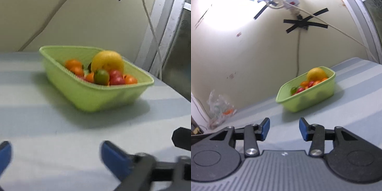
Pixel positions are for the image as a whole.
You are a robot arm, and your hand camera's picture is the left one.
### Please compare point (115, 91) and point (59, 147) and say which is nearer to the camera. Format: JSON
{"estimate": "point (59, 147)"}

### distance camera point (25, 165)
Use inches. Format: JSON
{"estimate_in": 7.3}

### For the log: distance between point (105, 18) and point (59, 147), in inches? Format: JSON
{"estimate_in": 18.3}

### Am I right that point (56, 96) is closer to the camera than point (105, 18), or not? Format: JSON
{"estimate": true}

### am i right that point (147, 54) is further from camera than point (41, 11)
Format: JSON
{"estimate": true}

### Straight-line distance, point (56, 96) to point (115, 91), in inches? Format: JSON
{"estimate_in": 4.0}

